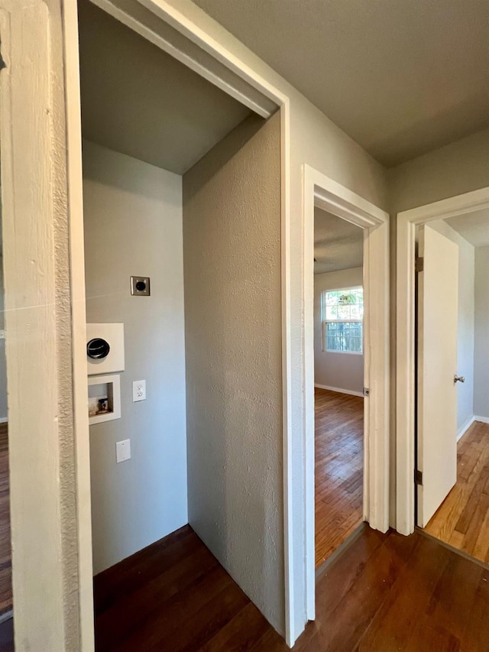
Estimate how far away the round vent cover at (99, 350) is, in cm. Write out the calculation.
Edges: (86, 349), (110, 349)
Real span ≈ 12.5 cm
Apparent span = 110 − 86 = 24 px
Focal length ≈ 250 px
Depth = focal length × real span ÷ apparent span = 250 × 12.5 ÷ 24 = 130.2 cm
